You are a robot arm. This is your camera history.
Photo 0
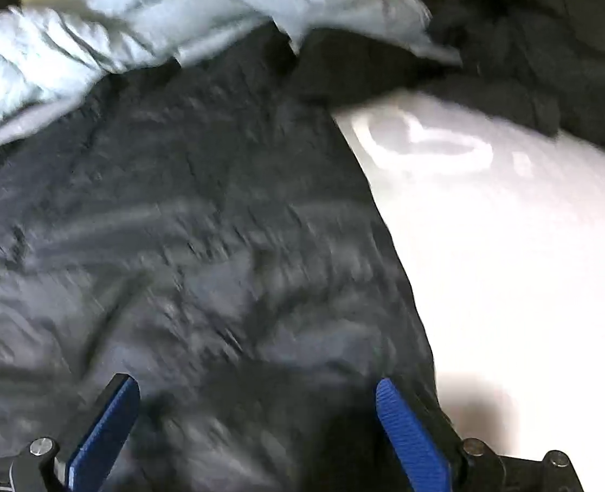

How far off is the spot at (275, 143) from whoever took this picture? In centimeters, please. 26.1
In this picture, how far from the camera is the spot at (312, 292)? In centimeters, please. 15.6
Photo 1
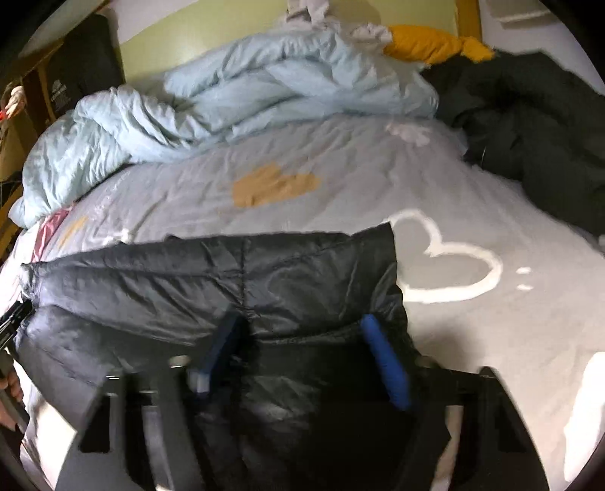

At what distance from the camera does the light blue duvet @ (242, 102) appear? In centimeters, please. 44.9
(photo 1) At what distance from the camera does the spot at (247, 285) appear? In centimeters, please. 15.8
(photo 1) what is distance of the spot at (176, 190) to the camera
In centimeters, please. 38.7
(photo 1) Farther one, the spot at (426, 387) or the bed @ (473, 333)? bed @ (473, 333)
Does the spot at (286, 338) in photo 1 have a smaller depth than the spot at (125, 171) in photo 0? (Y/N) Y.
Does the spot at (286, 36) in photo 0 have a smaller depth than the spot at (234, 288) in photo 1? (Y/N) N.
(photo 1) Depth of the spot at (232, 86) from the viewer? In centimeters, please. 43.2
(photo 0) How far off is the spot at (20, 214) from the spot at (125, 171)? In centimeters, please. 12.3
